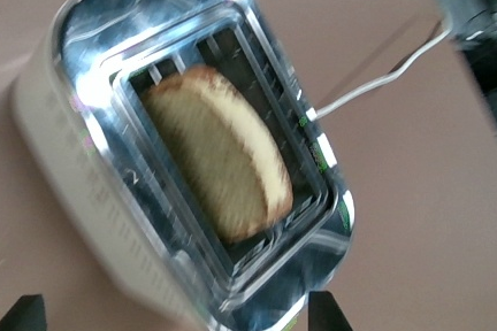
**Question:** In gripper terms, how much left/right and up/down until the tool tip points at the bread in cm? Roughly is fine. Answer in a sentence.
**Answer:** Jog 2 cm right and 4 cm up.

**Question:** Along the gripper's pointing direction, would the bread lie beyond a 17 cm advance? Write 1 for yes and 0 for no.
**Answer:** 0

